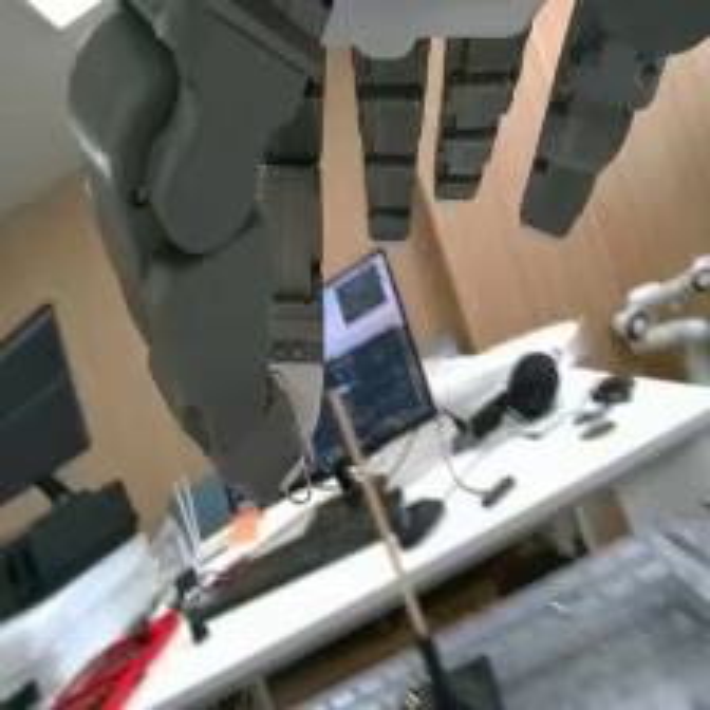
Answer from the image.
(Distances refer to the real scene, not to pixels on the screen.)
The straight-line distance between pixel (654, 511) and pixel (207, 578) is 95 cm.
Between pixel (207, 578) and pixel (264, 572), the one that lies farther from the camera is pixel (207, 578).
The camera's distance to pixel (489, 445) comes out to 93 cm.
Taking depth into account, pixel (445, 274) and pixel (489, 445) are 176 cm apart.
